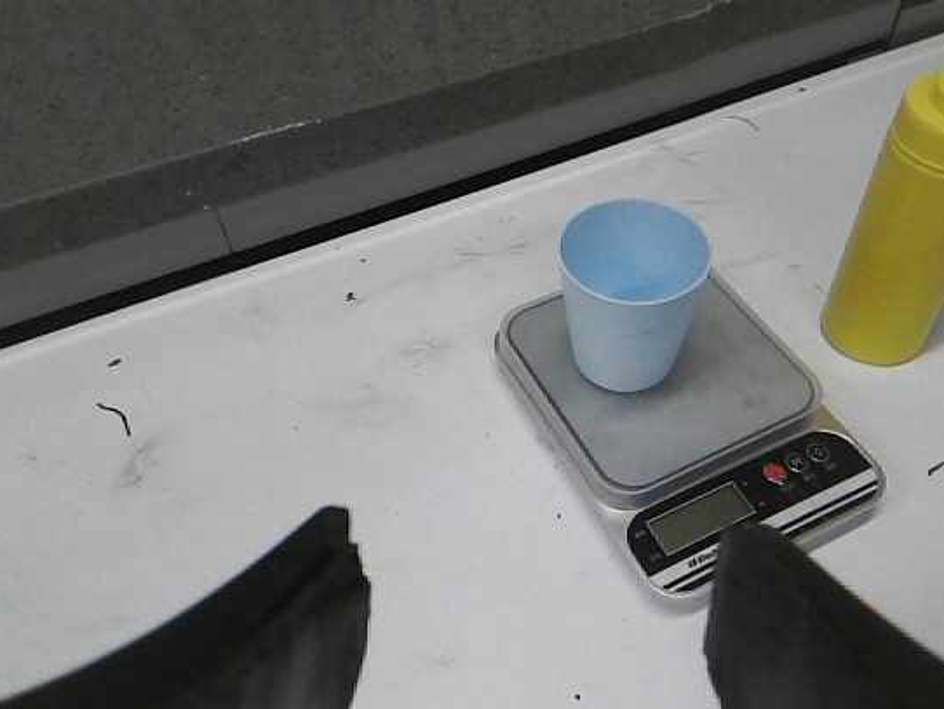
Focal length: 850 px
(1) Does the cup @ [634, 256] measure wider than 0.03 metres across? Format: JSON
Solution: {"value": true}
(2) So how long's the cup @ [634, 256] in m? Format: JSON
Solution: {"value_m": 0.100}
